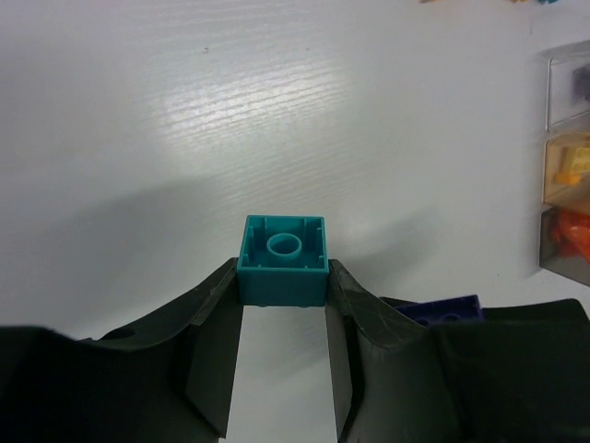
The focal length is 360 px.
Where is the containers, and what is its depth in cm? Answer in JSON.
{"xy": [564, 138], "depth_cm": 36.4}
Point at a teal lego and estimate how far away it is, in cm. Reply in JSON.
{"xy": [283, 261], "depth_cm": 13.1}
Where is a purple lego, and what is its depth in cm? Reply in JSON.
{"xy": [449, 311], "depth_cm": 21.7}
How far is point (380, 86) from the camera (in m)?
0.27
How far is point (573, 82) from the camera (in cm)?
36.3
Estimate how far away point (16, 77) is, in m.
0.18
